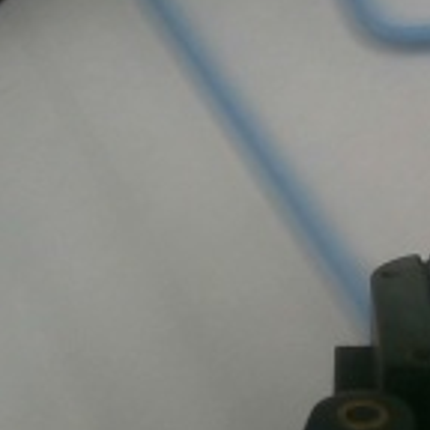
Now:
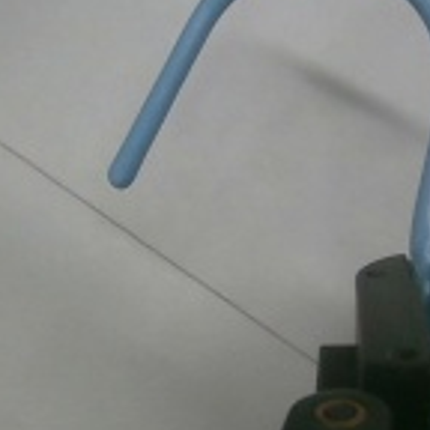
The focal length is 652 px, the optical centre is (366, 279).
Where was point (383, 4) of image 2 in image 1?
out of view
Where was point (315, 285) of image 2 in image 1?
out of view
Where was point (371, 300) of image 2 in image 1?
on the gripper
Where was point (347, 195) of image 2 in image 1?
out of view
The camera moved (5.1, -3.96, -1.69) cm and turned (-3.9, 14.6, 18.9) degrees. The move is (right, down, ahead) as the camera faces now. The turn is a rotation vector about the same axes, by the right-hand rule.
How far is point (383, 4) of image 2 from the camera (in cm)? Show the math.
In image 1: out of view, so can't triangulate
Depth by eye ≈ 14.4 cm
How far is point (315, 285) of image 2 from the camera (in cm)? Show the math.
In image 1: out of view, so can't triangulate
Depth by eye ≈ 13.5 cm
